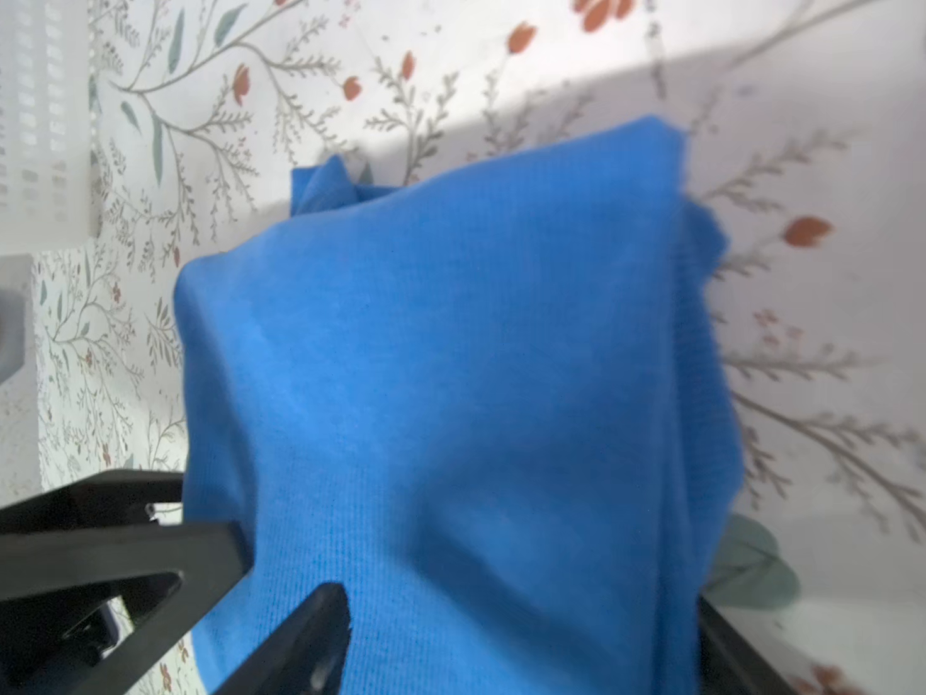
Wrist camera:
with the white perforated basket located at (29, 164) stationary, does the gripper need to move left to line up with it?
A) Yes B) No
A)
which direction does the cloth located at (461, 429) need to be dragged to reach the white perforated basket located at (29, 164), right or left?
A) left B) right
A)
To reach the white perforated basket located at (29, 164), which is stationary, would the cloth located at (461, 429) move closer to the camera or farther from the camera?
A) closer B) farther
B)
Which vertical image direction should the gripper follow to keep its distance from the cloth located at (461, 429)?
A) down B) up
A)
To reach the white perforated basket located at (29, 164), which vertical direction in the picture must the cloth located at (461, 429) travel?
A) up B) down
A)
